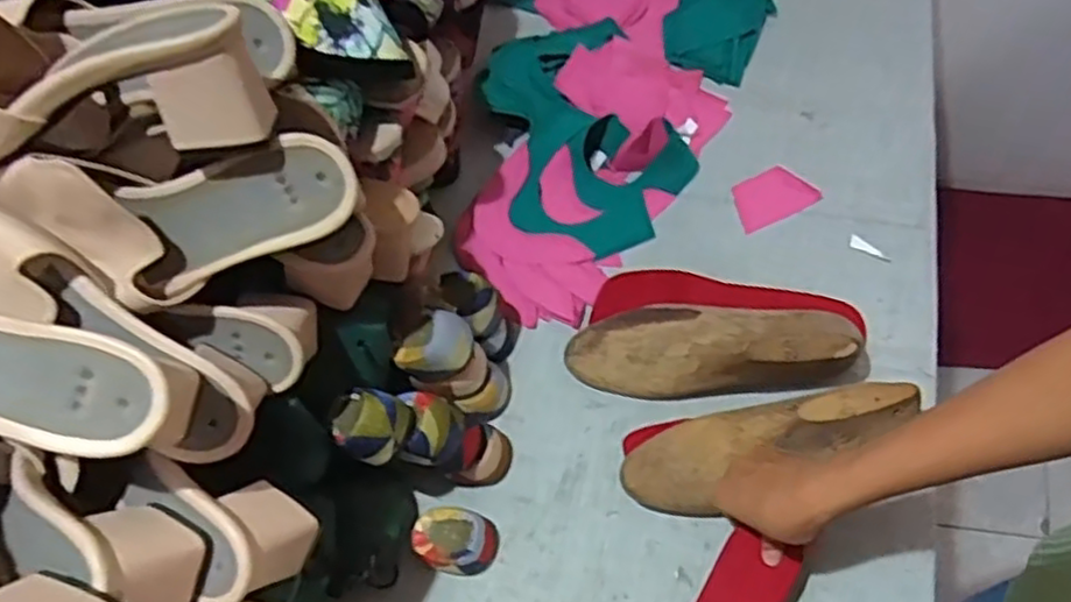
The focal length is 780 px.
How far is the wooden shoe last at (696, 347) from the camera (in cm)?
65.2
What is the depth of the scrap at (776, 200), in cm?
74.5
